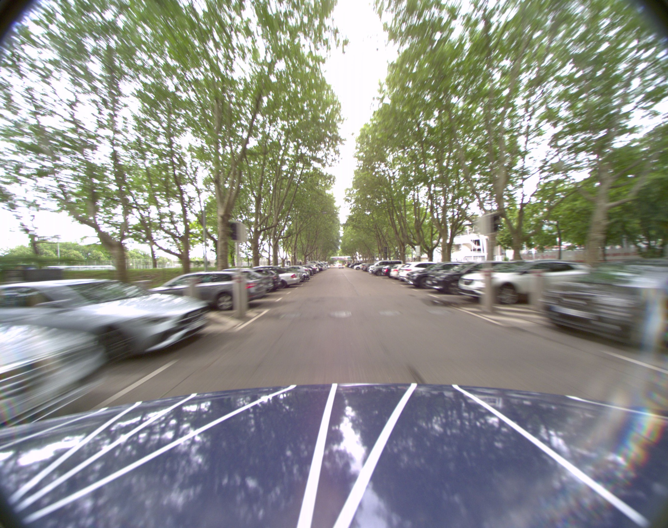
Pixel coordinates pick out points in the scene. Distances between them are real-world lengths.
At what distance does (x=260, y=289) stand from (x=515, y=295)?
9217 mm

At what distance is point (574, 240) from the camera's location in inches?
2055

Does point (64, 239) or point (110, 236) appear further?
point (64, 239)

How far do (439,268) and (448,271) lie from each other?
131cm

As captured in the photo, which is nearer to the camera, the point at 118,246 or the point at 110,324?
the point at 110,324

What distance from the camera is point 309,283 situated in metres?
20.0

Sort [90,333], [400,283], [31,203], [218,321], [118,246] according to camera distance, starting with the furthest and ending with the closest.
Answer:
[31,203], [118,246], [400,283], [218,321], [90,333]

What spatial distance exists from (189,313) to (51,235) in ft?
91.9

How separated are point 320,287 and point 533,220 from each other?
49.2m

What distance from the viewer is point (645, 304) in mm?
3778

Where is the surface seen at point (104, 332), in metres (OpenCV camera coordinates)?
(-3.78, 1.08, 3.84)

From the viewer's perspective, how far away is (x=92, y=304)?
5.48 m

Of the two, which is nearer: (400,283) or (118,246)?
(400,283)

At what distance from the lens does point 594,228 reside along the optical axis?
15856 millimetres

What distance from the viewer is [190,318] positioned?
4.66m

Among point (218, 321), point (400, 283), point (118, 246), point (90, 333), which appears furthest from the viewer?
point (118, 246)

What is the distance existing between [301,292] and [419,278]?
276 inches

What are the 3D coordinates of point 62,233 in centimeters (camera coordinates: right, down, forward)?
(-2717, -328, 2335)

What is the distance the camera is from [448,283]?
10904 mm

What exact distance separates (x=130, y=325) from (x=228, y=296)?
455 centimetres

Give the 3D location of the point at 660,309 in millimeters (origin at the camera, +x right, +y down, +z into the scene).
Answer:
(5274, 688, 3799)

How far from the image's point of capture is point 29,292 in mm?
4244

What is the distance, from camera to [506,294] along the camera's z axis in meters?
8.07
